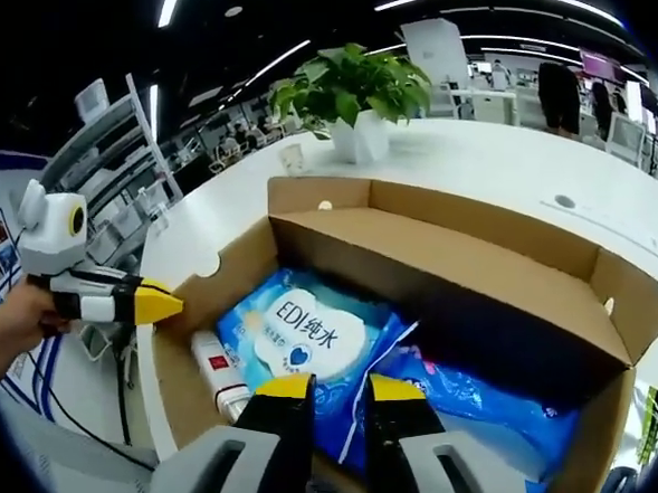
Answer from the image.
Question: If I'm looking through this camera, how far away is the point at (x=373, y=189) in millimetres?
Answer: 309 mm.

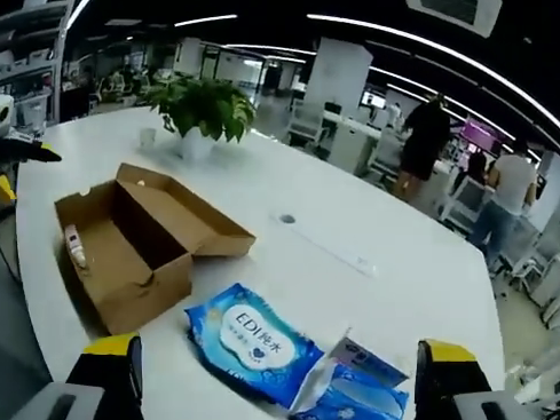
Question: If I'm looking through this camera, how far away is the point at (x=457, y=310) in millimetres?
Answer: 450 mm.

